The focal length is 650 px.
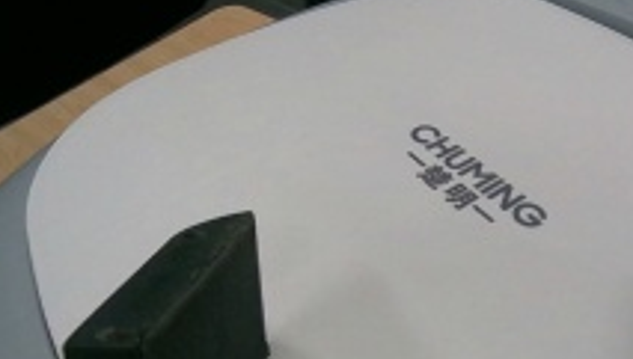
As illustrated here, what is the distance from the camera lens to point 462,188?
0.13 metres

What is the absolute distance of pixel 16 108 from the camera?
1.46 metres

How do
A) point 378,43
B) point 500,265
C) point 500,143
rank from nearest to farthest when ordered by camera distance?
point 500,265 < point 500,143 < point 378,43

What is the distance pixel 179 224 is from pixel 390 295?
46 millimetres

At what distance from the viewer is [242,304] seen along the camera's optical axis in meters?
0.09

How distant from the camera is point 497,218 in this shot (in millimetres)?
122

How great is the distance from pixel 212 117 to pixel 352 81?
1.35 inches

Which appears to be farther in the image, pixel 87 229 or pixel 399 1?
pixel 399 1

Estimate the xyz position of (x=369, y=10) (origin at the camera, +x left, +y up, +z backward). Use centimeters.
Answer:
(-1.6, 4.8, -18.7)

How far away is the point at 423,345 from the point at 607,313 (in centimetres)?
3.2

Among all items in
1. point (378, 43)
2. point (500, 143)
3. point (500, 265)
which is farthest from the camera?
point (378, 43)

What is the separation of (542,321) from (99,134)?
0.11 metres

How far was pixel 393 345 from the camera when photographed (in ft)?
0.35

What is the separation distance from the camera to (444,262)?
0.12 meters

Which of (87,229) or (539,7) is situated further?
(539,7)

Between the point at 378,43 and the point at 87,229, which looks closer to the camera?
the point at 87,229

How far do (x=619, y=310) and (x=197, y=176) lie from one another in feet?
0.30

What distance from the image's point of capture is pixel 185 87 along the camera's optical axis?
17.3cm

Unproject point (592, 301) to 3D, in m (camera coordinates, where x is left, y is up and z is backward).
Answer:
(-0.048, -0.021, -0.105)

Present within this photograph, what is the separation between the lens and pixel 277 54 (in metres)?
0.18

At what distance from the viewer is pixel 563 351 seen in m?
0.10

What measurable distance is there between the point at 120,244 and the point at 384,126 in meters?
0.06

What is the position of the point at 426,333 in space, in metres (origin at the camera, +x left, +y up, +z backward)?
(-0.019, -0.026, -0.107)
